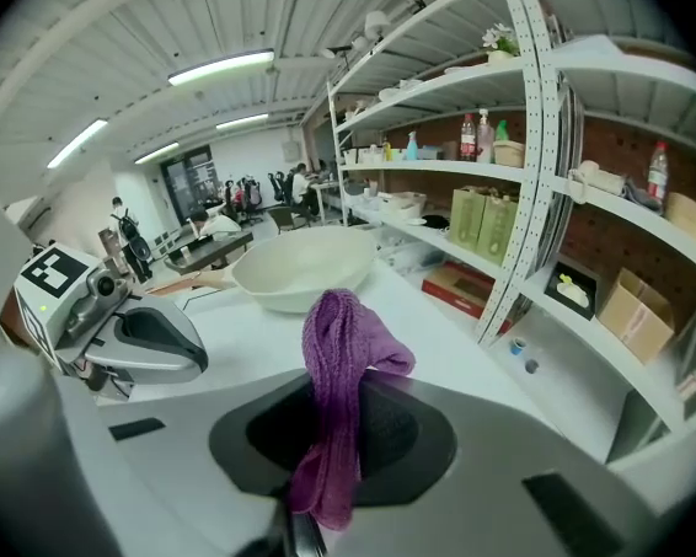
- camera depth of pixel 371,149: 1.47 m
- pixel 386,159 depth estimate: 1.28 m
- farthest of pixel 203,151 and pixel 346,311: pixel 203,151
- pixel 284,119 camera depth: 4.46 m
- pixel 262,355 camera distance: 0.28 m
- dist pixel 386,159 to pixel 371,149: 0.31 m
